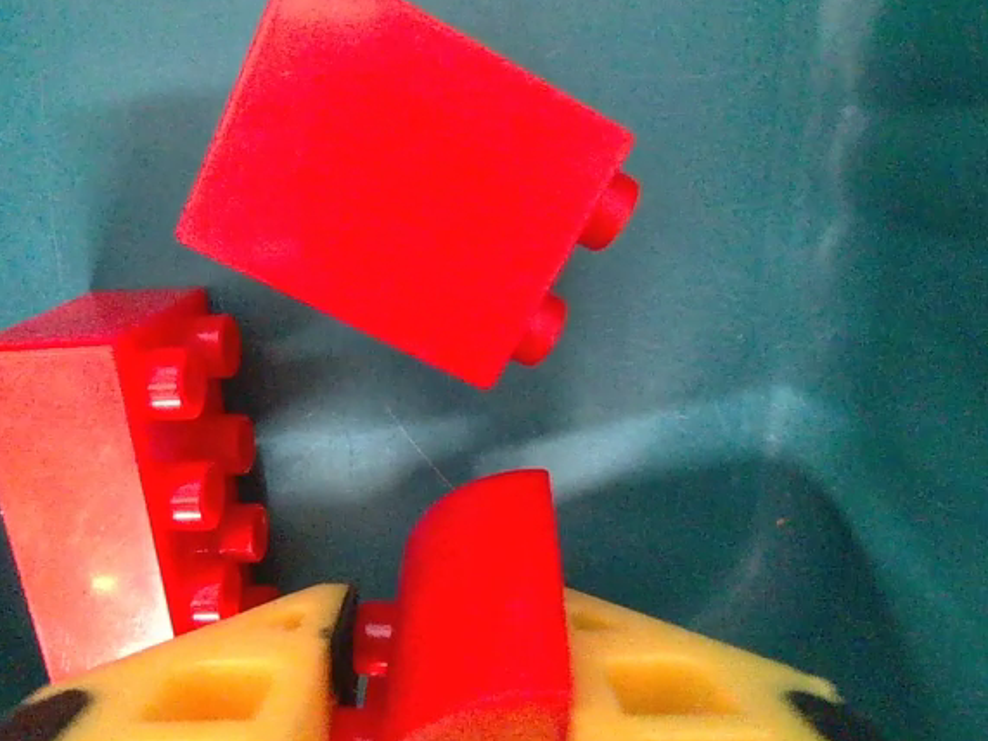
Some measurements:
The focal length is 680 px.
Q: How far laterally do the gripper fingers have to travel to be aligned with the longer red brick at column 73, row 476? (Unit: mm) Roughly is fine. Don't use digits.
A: Forty-five millimetres left.
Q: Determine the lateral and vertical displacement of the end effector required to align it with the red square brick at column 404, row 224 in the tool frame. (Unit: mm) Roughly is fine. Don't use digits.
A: Four millimetres left; fifty-four millimetres up.
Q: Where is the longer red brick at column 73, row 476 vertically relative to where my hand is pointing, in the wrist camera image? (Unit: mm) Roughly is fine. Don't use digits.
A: Twenty-four millimetres up.
